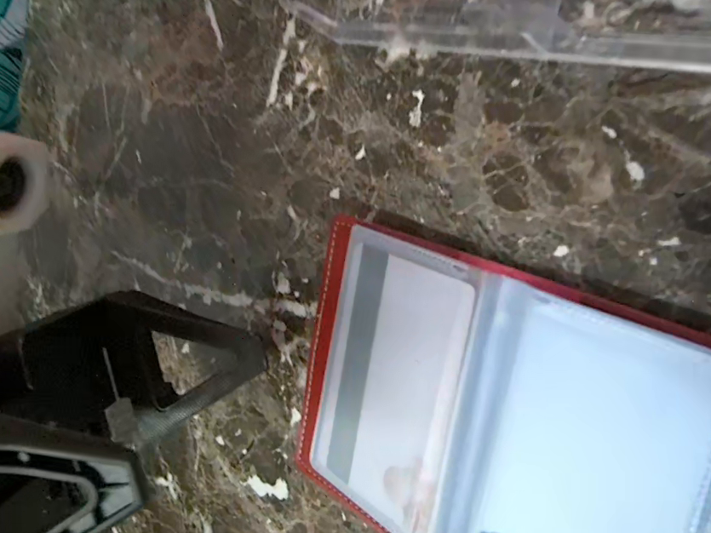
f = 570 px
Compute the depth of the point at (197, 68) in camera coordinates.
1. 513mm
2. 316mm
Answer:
2
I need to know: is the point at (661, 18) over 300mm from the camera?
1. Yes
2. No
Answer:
2
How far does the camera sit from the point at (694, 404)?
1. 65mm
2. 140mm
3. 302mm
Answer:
2
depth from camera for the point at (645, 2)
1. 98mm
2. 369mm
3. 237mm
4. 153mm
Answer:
4
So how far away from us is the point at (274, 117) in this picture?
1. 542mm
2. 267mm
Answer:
2
